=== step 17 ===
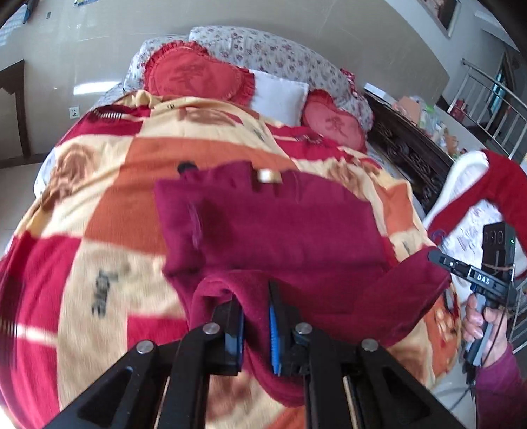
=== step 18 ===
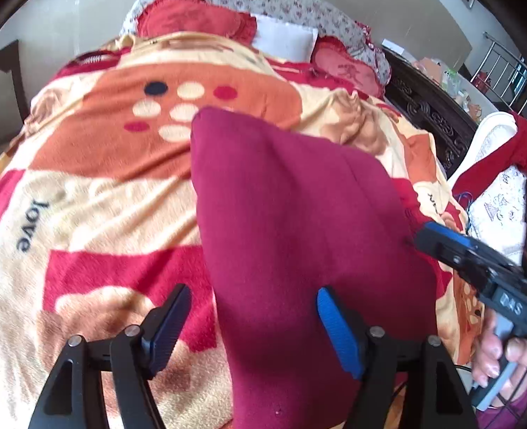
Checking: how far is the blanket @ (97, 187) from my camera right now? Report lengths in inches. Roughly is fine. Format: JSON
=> {"answer_in": 6}
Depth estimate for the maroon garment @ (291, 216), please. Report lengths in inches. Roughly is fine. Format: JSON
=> {"answer_in": 5}
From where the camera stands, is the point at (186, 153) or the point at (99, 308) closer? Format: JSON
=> {"answer": "point at (99, 308)"}
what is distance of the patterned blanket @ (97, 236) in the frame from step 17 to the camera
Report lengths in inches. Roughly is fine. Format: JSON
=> {"answer_in": 8}
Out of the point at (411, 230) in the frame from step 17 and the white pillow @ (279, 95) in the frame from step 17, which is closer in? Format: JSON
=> {"answer": "point at (411, 230) in the frame from step 17"}
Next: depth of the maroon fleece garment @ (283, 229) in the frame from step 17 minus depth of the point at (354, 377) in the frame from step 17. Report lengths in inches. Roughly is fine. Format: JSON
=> {"answer_in": 10}
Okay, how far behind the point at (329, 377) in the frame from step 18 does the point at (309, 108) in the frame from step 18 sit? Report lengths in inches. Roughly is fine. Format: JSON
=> {"answer_in": 8}
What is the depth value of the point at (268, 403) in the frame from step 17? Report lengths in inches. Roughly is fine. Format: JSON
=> {"answer_in": 6}
